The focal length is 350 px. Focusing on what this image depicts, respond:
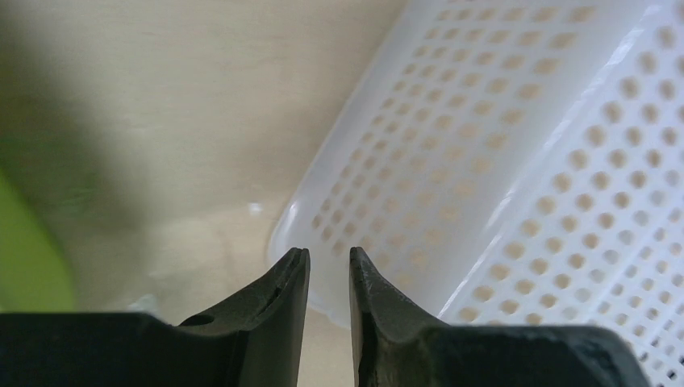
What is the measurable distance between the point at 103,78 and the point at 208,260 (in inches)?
4.10

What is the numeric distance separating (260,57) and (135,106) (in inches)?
2.53

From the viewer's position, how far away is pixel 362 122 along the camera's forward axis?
0.194 metres

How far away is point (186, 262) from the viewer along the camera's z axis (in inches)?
7.63

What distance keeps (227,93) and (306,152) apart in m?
0.051

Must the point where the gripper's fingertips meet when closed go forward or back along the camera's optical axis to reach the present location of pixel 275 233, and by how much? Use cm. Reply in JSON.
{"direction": "forward", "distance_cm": 5.4}

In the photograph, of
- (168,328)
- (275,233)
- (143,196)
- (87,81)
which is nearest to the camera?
(168,328)

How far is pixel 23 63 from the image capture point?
0.149 meters

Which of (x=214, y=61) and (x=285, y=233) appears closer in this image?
(x=214, y=61)

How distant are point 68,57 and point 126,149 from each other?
45 mm

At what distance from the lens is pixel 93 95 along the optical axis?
15.9 cm

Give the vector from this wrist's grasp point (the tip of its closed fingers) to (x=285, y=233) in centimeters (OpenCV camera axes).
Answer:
(-2.8, -0.3, 5.5)

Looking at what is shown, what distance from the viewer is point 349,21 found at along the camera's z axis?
0.589 feet

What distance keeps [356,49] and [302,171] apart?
0.072 metres

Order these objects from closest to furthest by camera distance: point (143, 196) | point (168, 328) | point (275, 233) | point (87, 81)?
point (168, 328)
point (87, 81)
point (143, 196)
point (275, 233)

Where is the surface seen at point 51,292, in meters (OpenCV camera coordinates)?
(-0.141, 0.045, 0.164)

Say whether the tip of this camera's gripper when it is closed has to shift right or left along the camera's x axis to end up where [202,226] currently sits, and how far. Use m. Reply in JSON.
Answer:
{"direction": "left", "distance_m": 0.072}

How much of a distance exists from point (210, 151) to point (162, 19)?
0.063m

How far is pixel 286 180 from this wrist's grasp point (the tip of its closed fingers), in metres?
0.064

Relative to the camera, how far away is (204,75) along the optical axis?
0.554 ft

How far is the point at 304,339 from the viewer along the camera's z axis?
23.0cm

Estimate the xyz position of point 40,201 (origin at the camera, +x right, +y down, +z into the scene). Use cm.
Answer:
(-14.8, 0.2, 16.5)

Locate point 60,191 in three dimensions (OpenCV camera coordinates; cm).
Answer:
(-13.9, -0.3, 16.7)

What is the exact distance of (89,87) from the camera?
15.7cm

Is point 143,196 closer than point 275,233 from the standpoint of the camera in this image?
Yes

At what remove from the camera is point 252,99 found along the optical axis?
0.584 feet
